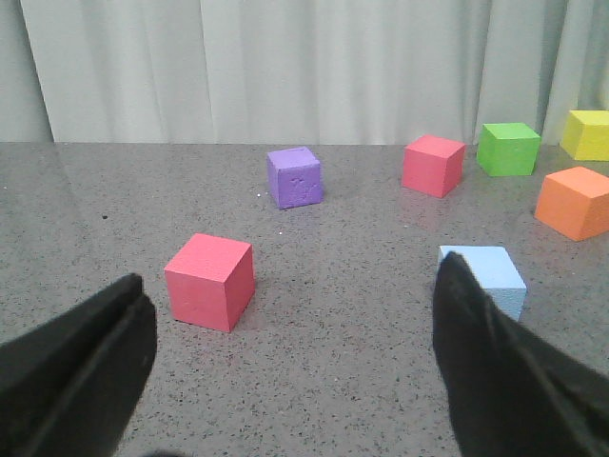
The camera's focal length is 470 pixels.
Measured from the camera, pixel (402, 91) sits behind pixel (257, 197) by 10.4 centimetres.
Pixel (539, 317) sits 43.8 centimetres from the camera.
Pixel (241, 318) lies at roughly 44.4 centimetres from the camera.
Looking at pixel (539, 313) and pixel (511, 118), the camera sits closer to pixel (539, 313).
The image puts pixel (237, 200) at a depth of 64.0 centimetres.
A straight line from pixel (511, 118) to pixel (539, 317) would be 41.7 centimetres long.
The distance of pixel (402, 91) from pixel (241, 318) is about 47.6 centimetres.
